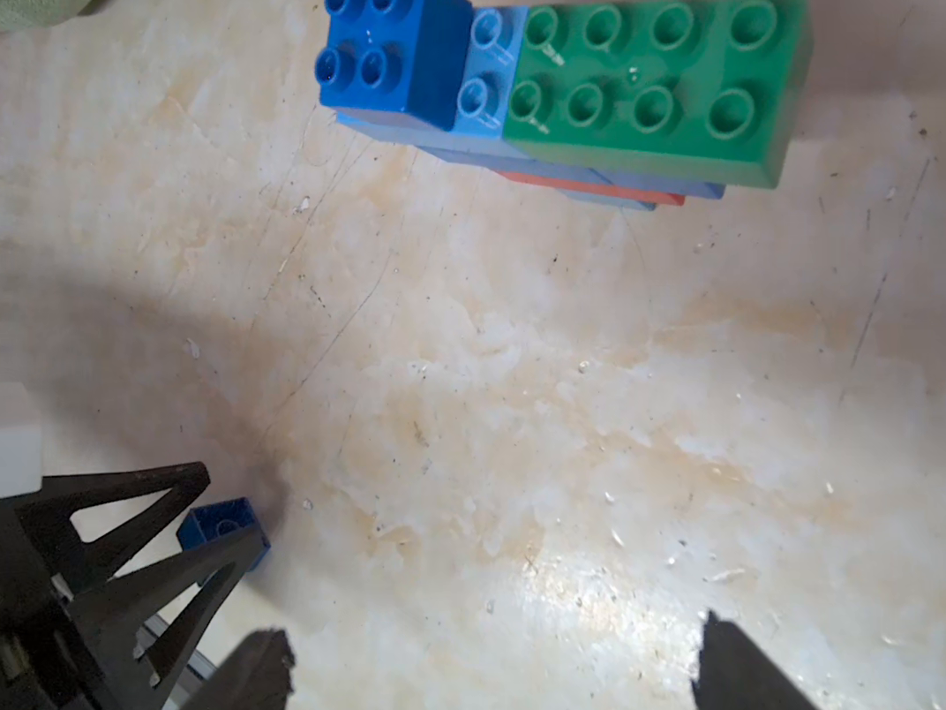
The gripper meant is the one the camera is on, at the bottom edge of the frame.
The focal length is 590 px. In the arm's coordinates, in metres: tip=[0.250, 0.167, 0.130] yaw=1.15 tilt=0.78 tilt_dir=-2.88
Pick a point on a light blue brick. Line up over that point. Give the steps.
Light blue brick: pixel (488, 67)
Spot straight below the gripper: (687, 539)
Gap right in the image ≈ -0.025 m
Gap up in the image ≈ 0.121 m
Image right, in the arm's axes = (cos(yaw), sin(yaw)) = (cos(1.15), sin(1.15)) = (0.408, 0.913)
Image up, in the arm's axes = (-sin(yaw), cos(yaw)) = (-0.913, 0.408)
Move = gap right × image right + gap up × image up = -0.025 × (0.408, 0.913) + 0.121 × (-0.913, 0.408) = (-0.121, 0.027) m
New position = tip + move = (0.250, 0.167) + (-0.121, 0.027) = (0.129, 0.194) m
Distance to move = √((-0.121)² + 0.027²) = 0.124 m
Already lined up (within 0.02 m)? 0.124 ≥ 0.02, so no
